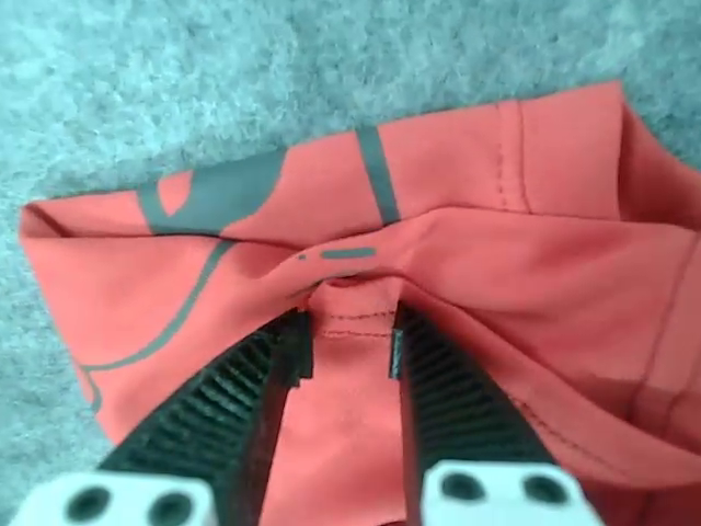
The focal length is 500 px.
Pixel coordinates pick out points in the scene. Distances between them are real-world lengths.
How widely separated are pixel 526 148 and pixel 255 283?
0.065 metres

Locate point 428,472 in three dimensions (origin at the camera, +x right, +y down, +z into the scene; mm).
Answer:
(13, 34, 79)

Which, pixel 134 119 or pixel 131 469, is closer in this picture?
pixel 131 469

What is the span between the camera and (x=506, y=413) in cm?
9.3

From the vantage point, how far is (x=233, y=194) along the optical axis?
4.27 inches

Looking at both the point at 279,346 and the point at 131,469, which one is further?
the point at 279,346

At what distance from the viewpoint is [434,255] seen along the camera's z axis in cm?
11.5

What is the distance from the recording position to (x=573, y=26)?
9.7 cm

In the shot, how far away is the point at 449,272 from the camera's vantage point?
0.118 meters

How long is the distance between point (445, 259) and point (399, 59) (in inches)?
1.76

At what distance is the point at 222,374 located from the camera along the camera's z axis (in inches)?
4.00

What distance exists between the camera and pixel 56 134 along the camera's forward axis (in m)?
0.110

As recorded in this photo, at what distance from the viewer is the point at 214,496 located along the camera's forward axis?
0.076 metres

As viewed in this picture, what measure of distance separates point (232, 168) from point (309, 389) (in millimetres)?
65

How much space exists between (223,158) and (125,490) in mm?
69

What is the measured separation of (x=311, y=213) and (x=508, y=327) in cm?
5.8

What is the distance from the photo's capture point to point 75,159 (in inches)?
4.45

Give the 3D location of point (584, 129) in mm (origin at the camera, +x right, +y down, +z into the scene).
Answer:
(48, -25, 99)

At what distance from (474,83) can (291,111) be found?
38mm

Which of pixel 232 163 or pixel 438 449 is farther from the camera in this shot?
pixel 232 163

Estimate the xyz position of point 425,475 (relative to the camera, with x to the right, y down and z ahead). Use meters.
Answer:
(0.013, 0.035, 0.080)
